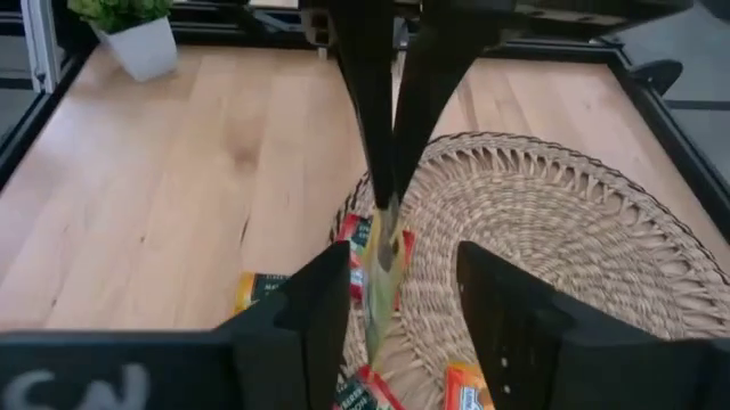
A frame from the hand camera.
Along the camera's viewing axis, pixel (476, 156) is 41.6 centimetres out.
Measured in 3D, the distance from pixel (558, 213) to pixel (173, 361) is 40.6 centimetres.
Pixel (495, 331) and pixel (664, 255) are 38.6 centimetres apart.
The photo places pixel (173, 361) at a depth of 3.5 centimetres.
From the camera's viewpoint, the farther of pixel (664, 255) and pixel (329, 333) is pixel (664, 255).
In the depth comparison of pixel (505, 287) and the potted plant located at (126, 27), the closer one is pixel (505, 287).
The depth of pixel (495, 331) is 8.0 centimetres.
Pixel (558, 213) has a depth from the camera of 37.8 centimetres.
